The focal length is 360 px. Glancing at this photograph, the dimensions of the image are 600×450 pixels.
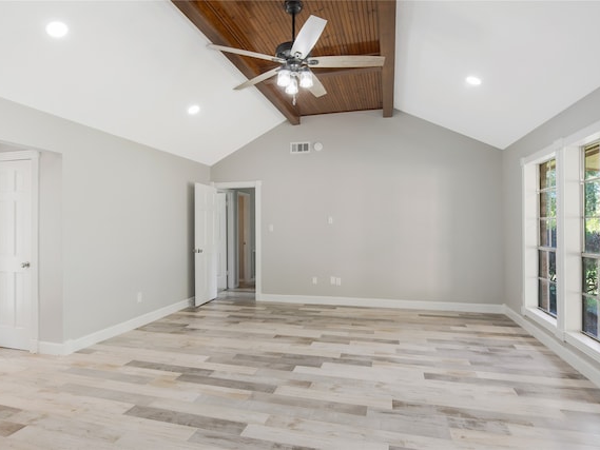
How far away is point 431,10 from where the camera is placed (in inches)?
110

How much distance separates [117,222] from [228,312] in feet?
6.83

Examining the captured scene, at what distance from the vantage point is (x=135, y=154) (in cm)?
459

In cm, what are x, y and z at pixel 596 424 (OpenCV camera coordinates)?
(193, 130, 239)

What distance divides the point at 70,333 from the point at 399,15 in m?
4.37

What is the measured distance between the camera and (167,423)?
2.37m

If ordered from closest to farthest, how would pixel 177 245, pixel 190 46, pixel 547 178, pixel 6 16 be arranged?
pixel 6 16
pixel 190 46
pixel 547 178
pixel 177 245

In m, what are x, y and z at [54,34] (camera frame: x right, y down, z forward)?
(-1.86, -1.45, 2.66)

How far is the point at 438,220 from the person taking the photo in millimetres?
5551

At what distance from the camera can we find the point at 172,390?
2.84m

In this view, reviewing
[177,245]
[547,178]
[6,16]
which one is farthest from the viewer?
[177,245]

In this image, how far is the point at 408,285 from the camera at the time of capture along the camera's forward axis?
18.5 ft

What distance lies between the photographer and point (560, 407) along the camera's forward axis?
2.59 m

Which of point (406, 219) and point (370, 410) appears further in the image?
point (406, 219)

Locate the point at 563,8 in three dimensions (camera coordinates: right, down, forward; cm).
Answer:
(167, -137, 232)

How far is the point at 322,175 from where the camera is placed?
19.7 ft

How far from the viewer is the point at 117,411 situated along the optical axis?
2.51m

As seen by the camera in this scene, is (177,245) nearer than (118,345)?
No

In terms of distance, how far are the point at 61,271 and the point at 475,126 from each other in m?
5.32

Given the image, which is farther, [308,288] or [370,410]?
[308,288]

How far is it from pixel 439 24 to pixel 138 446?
374 centimetres

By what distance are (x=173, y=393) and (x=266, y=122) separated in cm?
440

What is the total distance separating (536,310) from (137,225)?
16.7 ft
